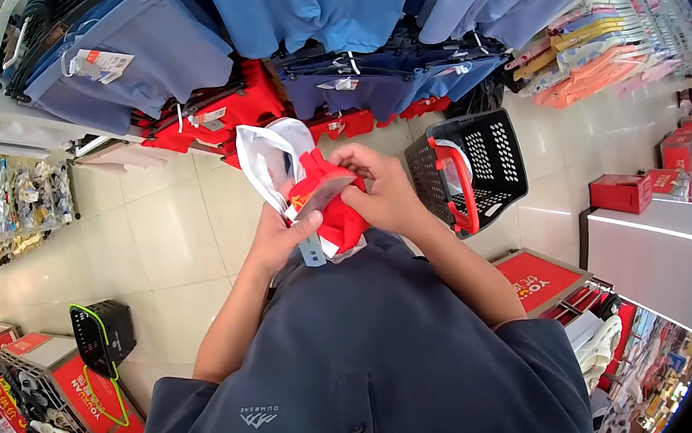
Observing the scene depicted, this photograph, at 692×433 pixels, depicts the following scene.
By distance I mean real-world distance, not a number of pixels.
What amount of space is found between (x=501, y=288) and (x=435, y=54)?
56.0 centimetres

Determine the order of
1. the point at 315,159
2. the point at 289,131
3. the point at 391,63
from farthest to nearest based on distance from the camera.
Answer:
the point at 391,63 > the point at 289,131 > the point at 315,159

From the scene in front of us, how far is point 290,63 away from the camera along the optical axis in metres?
0.522

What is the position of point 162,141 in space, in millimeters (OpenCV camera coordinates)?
(-475, -190, 580)

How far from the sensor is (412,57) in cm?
57.1

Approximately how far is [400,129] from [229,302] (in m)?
1.303

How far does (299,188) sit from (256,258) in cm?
10.9

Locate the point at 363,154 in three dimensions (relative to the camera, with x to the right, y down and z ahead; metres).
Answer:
(0.020, -0.068, 0.300)

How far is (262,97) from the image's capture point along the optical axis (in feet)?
1.952

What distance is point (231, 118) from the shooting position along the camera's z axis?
65.3cm

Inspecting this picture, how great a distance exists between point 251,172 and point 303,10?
11.24 inches

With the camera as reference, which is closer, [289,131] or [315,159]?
[315,159]

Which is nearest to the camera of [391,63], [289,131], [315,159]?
[315,159]

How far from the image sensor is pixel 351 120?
3.214ft

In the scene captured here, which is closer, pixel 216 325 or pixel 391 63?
pixel 216 325

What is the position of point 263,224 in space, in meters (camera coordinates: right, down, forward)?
(-0.104, 0.012, 0.340)

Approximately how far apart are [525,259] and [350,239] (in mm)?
1346

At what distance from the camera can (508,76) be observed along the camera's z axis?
1.181 metres

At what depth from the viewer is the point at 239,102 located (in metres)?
0.574

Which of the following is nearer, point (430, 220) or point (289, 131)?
point (430, 220)

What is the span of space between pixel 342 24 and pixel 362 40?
0.060 metres

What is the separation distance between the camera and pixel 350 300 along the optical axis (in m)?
0.312

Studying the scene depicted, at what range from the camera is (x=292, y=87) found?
59.7cm
